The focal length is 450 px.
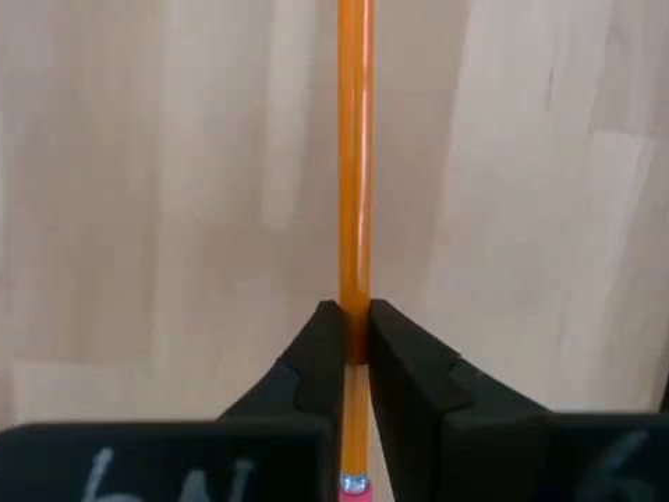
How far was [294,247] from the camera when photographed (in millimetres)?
157

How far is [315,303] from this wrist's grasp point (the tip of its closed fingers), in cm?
5.4

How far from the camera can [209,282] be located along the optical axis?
15.6cm

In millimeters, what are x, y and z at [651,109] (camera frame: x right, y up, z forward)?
(110, 49, 162)

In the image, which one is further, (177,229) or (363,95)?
(177,229)

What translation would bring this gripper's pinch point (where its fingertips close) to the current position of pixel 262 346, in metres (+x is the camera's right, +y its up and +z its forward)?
(-0.031, -0.015, 0.053)

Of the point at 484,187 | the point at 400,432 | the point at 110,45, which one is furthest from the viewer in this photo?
the point at 484,187

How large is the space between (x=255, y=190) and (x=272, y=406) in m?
0.101

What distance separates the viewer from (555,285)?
172 millimetres

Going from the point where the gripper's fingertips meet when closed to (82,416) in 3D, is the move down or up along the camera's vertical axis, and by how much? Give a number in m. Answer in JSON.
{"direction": "down", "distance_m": 0.041}

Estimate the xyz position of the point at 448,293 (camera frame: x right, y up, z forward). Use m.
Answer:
(0.041, -0.015, 0.167)

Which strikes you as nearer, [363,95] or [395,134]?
[363,95]

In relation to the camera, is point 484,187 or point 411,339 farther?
point 484,187

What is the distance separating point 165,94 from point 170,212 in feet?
0.124

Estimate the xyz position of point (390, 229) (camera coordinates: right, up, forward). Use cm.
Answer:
(1.9, 0.7, 15.9)

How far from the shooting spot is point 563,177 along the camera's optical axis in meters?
0.163

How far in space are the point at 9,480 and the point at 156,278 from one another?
124 millimetres

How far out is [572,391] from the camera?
18.2cm

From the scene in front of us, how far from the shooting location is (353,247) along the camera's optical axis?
10.0cm

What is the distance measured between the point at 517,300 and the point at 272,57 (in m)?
0.121

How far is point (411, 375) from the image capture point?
0.073 m

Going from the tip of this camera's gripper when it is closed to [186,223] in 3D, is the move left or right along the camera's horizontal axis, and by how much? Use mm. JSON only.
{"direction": "left", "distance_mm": 55}

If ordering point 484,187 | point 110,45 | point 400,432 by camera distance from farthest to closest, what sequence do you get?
point 484,187, point 110,45, point 400,432

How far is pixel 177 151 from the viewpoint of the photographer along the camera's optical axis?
14.5 centimetres

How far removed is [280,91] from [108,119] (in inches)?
2.19

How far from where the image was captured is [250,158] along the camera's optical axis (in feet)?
0.488

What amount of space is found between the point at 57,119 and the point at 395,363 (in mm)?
129
